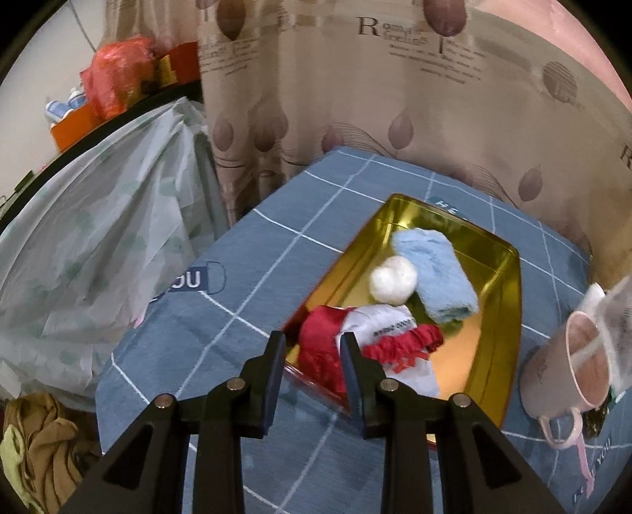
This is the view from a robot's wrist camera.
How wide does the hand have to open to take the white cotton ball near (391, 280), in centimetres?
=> 4.7 cm
